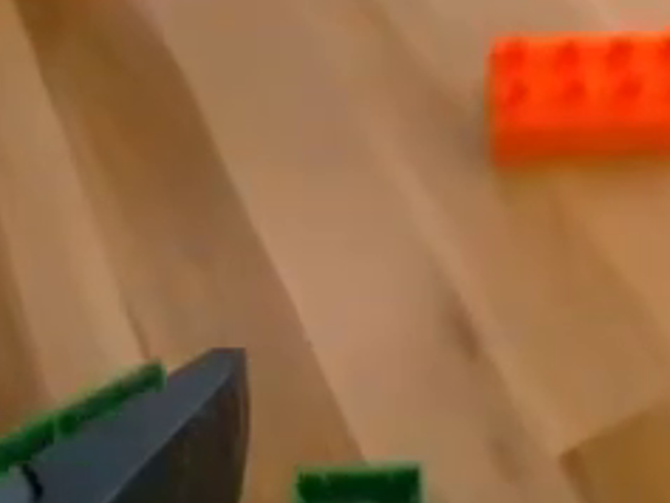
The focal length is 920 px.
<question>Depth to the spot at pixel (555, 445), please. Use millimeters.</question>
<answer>around 240 mm</answer>
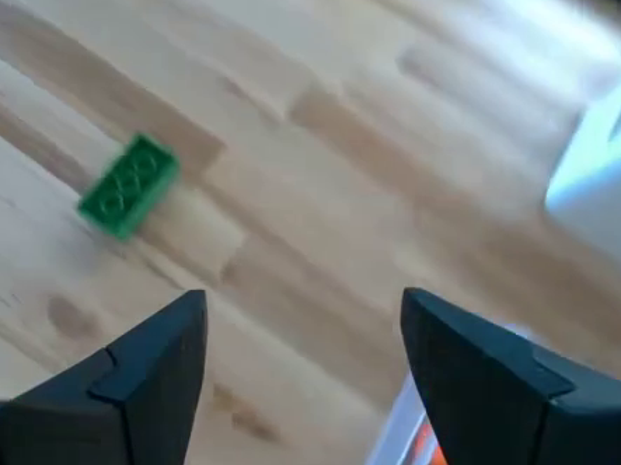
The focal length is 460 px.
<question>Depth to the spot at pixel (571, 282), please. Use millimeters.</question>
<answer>around 344 mm</answer>
